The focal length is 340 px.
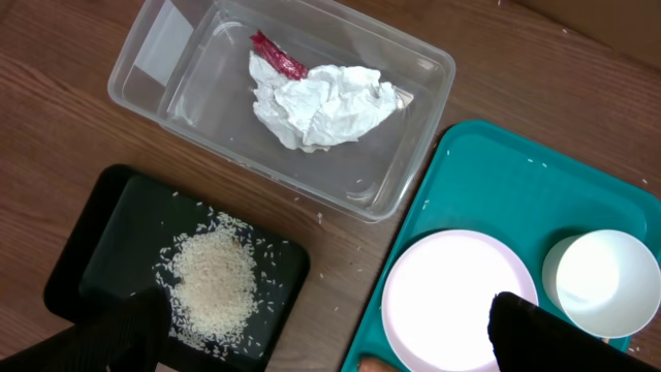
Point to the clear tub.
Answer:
(414,155)

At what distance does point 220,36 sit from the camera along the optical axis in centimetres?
43.6

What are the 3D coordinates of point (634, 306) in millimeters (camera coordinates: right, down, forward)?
(346, 137, 380)

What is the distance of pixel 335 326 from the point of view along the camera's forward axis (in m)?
0.42

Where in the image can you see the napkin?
(322, 103)

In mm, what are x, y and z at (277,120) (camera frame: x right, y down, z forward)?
(-64, -78, 396)

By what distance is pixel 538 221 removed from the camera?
42.3cm

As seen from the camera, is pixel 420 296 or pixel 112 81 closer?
pixel 112 81

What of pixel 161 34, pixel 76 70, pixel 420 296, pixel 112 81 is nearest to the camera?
pixel 112 81

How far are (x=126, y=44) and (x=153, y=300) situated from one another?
1.107 feet

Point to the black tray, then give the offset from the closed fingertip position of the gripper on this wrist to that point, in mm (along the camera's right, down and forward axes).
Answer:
[114, 216], offset (-275, 4, 328)

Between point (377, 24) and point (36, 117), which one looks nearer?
point (377, 24)

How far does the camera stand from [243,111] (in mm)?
431

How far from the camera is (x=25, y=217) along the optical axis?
0.43 m

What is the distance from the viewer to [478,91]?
439 millimetres

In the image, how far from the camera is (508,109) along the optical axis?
1.434 ft

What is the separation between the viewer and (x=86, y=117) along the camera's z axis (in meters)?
0.44

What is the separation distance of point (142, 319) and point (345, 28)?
1.187 ft

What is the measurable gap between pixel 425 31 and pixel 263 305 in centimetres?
41.2

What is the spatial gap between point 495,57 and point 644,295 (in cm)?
33.2
